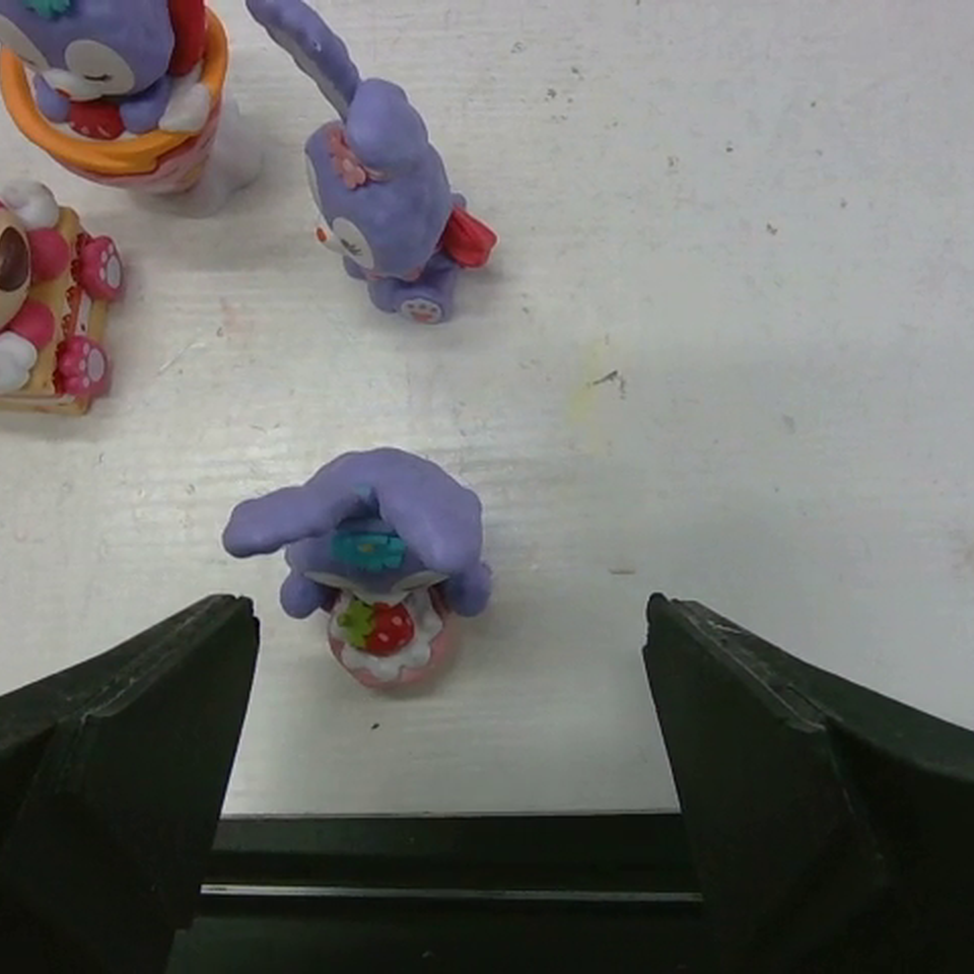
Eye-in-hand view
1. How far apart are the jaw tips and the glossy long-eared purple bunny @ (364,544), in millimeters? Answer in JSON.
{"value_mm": 19}
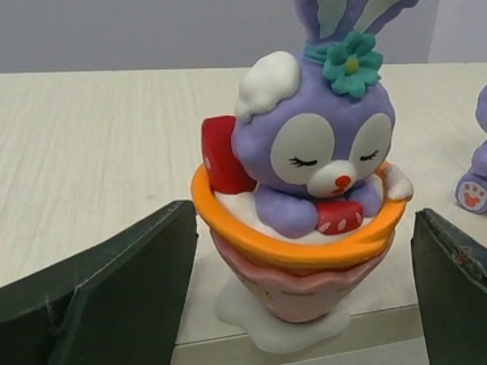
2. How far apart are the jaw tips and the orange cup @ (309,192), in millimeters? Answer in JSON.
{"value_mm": 37}
